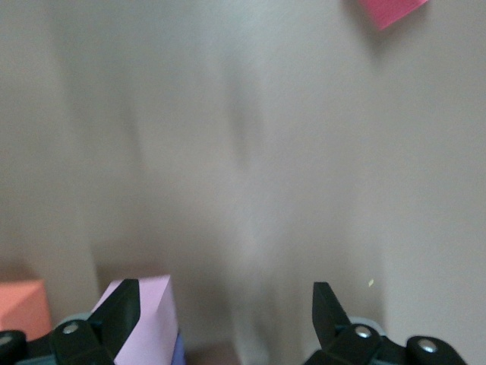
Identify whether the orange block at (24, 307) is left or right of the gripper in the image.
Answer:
Left.
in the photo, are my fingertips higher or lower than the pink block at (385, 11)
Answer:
Lower.
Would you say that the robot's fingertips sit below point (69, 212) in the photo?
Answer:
Yes.
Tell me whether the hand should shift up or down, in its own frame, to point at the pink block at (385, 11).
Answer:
Up.
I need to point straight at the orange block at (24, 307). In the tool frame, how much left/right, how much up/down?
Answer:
0.189 m to the left / 0.056 m down.
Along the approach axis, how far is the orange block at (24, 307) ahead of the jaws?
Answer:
0.095 m.
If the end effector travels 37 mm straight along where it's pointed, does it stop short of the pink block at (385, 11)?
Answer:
Yes.
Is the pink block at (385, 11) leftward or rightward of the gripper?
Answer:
Right.
